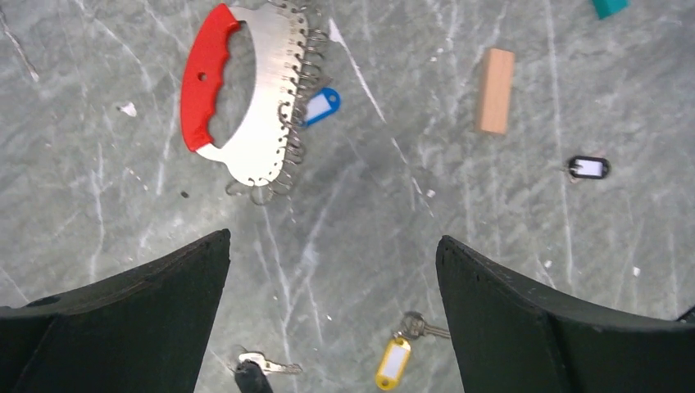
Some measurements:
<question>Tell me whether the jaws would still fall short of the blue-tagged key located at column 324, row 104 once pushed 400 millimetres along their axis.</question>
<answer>no</answer>
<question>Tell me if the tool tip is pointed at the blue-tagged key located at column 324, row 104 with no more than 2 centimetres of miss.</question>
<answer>no</answer>
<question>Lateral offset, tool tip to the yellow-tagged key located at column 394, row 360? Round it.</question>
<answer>0.05 metres to the right or so.</answer>
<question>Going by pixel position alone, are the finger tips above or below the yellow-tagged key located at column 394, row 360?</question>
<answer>The finger tips appear above the yellow-tagged key located at column 394, row 360 in the photo.</answer>
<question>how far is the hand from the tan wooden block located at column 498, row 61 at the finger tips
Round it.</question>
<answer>I'd put it at 0.26 metres.</answer>
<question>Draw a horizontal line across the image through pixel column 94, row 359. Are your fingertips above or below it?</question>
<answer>In the image, the fingertips are above pixel column 94, row 359.</answer>
